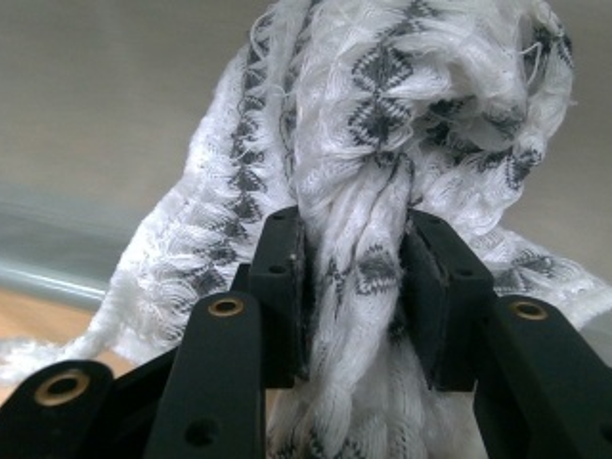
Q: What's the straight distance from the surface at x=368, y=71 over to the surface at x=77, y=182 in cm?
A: 11.5 cm
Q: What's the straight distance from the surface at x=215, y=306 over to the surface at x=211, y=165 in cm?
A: 5.3 cm
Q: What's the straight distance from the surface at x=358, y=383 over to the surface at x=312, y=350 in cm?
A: 1.1 cm
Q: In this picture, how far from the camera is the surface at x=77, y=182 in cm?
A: 15.0 cm
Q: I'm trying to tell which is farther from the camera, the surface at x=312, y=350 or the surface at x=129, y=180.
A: The surface at x=129, y=180
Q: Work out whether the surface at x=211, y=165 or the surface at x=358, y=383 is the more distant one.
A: The surface at x=211, y=165
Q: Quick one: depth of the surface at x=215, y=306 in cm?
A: 7.1 cm
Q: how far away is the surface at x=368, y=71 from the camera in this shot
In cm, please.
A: 8.6 cm
